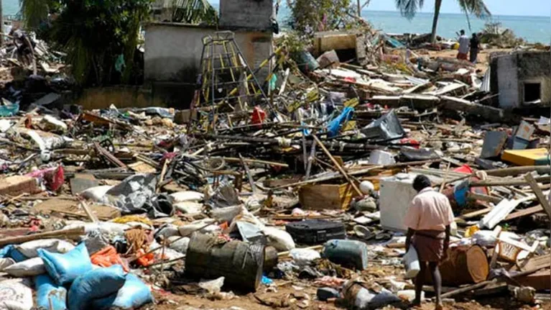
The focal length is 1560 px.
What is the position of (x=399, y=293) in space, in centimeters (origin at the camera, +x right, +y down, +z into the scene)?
(111, 124, 1406)

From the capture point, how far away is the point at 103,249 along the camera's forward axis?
1496 cm

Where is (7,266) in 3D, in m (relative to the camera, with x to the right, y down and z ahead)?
(-2.37, 0.99, 13.83)

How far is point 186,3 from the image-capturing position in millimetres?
39950

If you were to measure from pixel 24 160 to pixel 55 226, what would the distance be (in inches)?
340

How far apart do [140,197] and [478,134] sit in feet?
43.1

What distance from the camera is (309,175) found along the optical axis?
2337 centimetres

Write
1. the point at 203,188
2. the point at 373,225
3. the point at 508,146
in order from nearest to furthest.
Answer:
the point at 373,225 < the point at 203,188 < the point at 508,146

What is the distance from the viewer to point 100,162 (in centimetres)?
2512

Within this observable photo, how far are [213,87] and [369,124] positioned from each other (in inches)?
133

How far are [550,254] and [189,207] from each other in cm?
696

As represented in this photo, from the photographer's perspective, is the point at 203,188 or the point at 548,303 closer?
the point at 548,303

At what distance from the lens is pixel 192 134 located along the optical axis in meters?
26.0

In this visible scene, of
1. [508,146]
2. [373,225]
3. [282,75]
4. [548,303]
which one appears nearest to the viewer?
[548,303]

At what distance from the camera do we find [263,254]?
570 inches

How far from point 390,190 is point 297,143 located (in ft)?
22.2

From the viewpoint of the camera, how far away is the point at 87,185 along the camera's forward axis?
72.2ft

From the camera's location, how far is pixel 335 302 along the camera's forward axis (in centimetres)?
1388

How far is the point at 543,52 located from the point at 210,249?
21.1 metres

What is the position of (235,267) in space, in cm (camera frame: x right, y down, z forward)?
(-37, 103, 1431)

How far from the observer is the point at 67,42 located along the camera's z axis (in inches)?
1540

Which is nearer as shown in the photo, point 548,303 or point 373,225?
point 548,303

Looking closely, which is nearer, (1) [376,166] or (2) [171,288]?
(2) [171,288]
